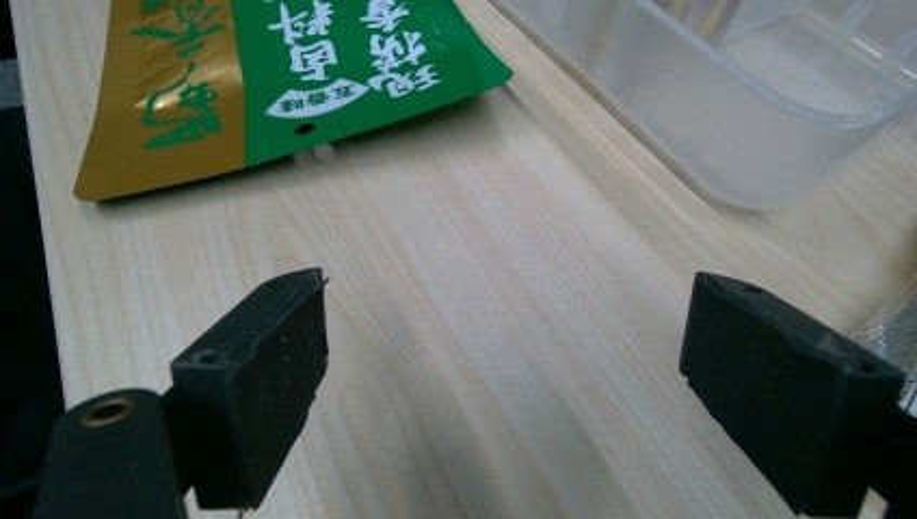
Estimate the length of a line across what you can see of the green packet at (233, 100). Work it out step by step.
Real span ~ 14.9 cm
Edge pixels: (100, 100), (457, 100)
Span in the image = 457 - 100 = 357 px
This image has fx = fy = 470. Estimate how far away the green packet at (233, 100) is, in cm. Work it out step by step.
Depth = focal length * real span / span in the image = 470 * 14.9 / 357 = 19.6 cm
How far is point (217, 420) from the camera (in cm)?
6.2
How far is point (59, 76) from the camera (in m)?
0.21
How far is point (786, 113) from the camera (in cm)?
12.7
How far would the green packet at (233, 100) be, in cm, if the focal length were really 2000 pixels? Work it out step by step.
Depth = focal length * real span / span in the image = 2000 * 14.9 / 357 = 83.5 cm
